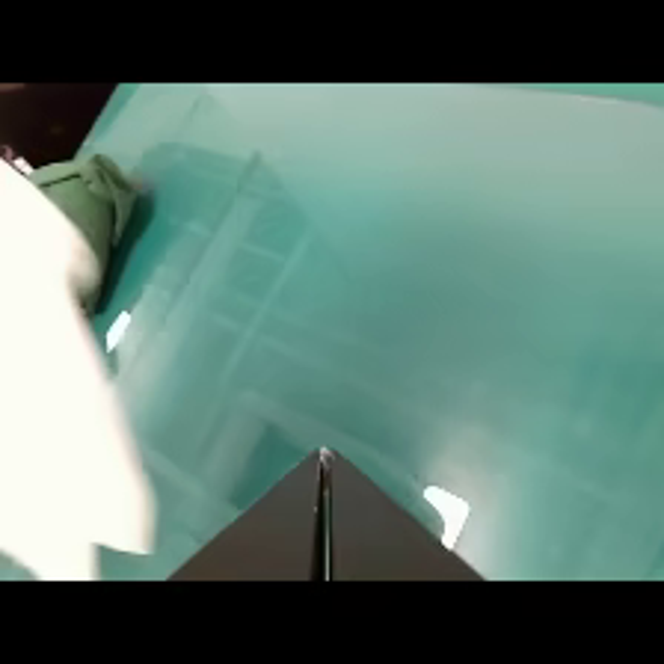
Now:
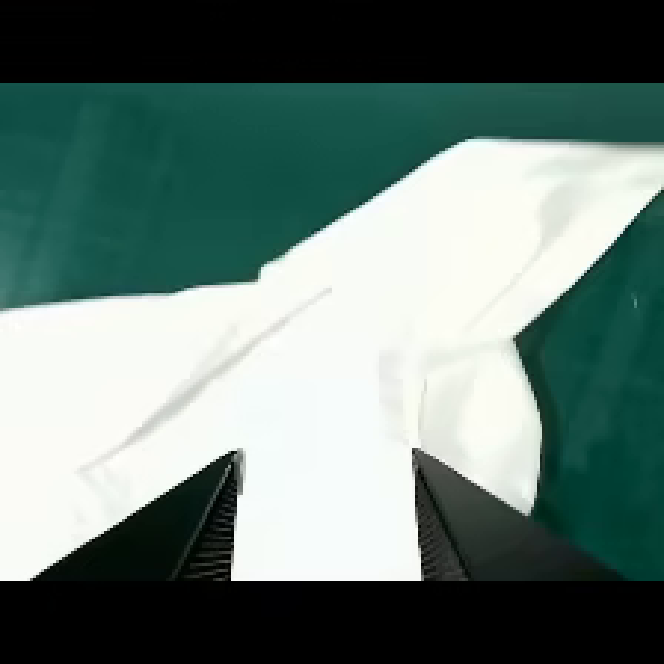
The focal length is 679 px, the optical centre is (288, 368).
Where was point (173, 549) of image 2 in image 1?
on the gripper
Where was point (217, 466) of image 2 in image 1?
on the gripper
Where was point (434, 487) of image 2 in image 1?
on the gripper
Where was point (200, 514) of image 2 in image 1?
on the gripper
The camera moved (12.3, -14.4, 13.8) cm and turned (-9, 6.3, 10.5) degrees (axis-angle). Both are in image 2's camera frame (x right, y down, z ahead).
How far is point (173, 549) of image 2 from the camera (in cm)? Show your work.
In image 1: it moves with the camera, so can't triangulate
Estimated depth ≈ 11.5 cm
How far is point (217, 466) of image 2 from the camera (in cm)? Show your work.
In image 1: it moves with the camera, so can't triangulate
Estimated depth ≈ 15.5 cm
